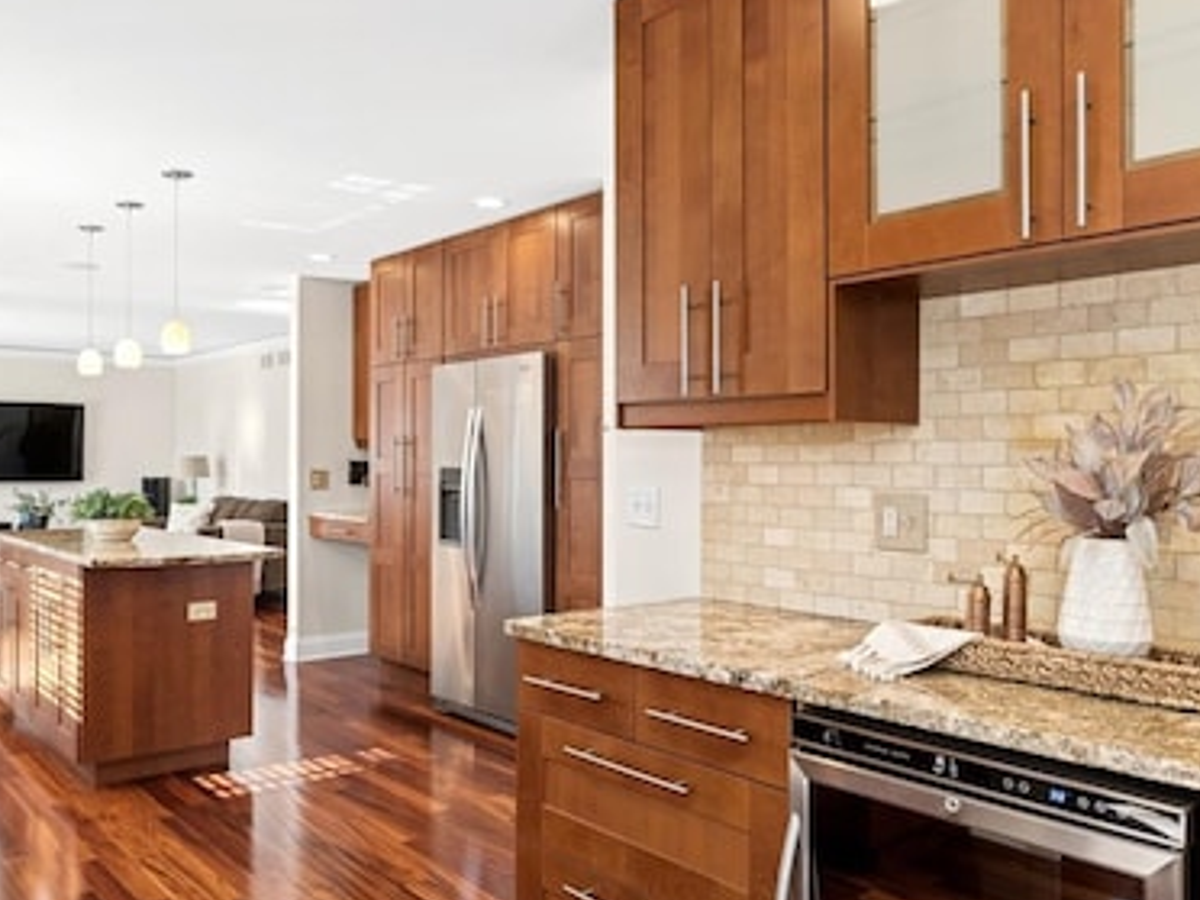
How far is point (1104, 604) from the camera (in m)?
1.78
